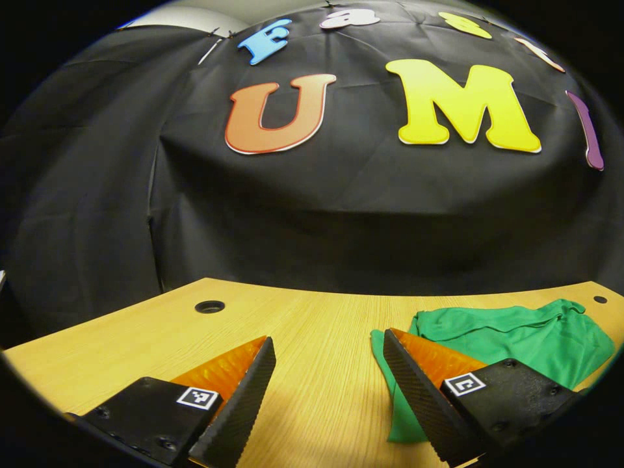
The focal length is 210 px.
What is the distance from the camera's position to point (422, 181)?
32.0cm

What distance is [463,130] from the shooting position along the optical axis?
28.4 centimetres

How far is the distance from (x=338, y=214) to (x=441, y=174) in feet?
0.688

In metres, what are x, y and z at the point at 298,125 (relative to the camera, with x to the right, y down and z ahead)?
(-0.036, -0.255, 0.379)

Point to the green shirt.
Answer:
[507, 341]

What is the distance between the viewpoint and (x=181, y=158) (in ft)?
1.527

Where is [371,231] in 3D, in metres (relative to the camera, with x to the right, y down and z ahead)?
(0.104, -0.006, 0.355)

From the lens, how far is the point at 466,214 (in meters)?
0.300

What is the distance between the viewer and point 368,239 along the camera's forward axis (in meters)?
0.358

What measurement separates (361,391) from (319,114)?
1.616ft

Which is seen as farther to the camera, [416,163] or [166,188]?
[166,188]

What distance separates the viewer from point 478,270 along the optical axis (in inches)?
11.62

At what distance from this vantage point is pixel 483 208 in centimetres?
28.8

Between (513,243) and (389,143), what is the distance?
1.115ft

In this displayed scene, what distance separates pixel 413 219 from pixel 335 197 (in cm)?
14.8

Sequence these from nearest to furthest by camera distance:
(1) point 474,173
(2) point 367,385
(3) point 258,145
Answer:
(2) point 367,385 < (1) point 474,173 < (3) point 258,145

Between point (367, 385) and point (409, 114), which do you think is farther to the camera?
point (409, 114)

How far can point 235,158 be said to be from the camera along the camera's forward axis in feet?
1.428
